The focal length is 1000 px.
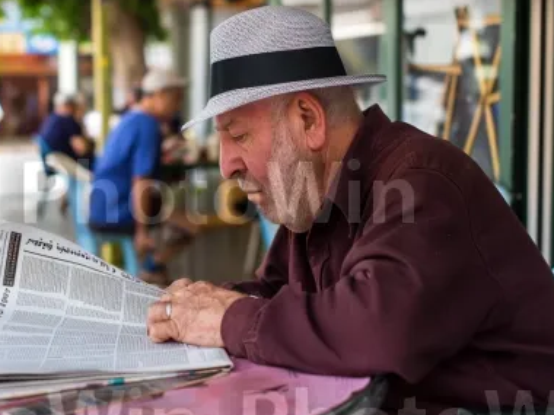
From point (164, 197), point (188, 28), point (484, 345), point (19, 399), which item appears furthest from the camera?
point (188, 28)

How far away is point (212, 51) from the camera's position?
1793 millimetres

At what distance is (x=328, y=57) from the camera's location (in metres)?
1.74

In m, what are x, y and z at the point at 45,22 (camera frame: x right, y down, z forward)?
(-3.43, -2.75, 14.64)

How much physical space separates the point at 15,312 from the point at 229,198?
24.8 ft

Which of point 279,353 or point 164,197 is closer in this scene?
point 279,353

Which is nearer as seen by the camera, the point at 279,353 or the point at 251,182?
the point at 279,353

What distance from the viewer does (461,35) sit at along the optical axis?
426 cm

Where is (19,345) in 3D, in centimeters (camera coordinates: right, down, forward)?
(-39, 21, 150)

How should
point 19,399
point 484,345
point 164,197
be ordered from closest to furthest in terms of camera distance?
1. point 19,399
2. point 484,345
3. point 164,197

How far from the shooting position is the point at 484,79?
3943mm

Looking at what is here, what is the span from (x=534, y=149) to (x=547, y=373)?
1.95 meters

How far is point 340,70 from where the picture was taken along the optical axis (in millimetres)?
1749

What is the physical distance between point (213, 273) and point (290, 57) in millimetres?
5844

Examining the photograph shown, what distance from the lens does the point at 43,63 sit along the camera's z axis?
37804mm

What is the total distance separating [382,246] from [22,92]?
1504 inches

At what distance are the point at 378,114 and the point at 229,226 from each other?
838 centimetres

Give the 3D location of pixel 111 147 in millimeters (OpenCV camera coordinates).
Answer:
(-1008, -364, 6036)

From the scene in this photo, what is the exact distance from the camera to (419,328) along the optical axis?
1.41m

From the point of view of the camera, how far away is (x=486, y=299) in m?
1.52

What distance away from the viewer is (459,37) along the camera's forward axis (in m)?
4.28

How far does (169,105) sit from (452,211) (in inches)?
207

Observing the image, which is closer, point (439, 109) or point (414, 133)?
point (414, 133)
